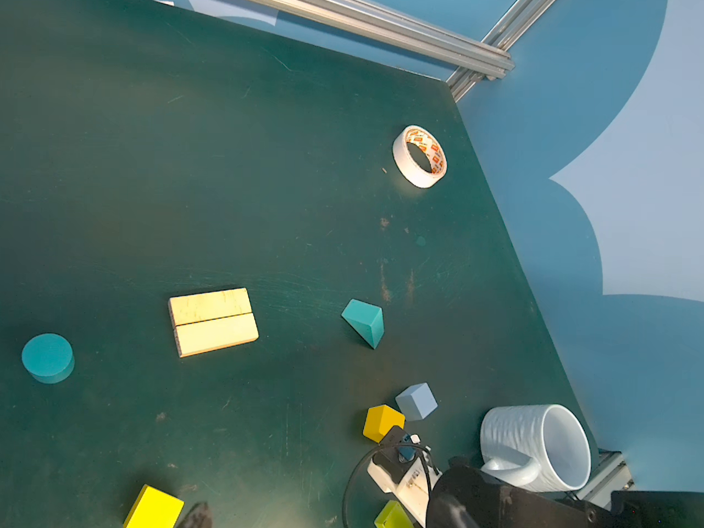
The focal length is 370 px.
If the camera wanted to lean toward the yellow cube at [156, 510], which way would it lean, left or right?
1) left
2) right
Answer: 1) left
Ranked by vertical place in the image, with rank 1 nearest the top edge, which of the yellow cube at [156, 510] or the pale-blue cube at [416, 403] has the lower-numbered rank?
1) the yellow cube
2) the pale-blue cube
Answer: 2) the pale-blue cube
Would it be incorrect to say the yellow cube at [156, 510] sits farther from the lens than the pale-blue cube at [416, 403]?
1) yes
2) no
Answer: 1) yes
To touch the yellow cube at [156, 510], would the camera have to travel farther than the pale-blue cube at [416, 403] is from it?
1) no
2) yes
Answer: 1) no
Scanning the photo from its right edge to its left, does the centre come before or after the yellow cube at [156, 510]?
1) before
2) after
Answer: 1) before
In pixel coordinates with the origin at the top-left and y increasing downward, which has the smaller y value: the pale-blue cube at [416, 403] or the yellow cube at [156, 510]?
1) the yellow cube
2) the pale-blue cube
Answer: 2) the pale-blue cube
